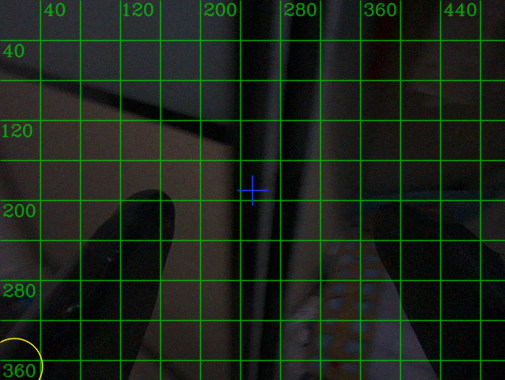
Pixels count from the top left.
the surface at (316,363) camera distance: 21in
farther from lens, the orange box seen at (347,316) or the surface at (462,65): the orange box seen at (347,316)
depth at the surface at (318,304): 25in
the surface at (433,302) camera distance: 3in
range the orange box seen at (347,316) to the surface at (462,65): 17in
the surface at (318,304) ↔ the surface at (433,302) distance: 23in
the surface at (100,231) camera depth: 3in
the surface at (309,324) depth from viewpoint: 23in
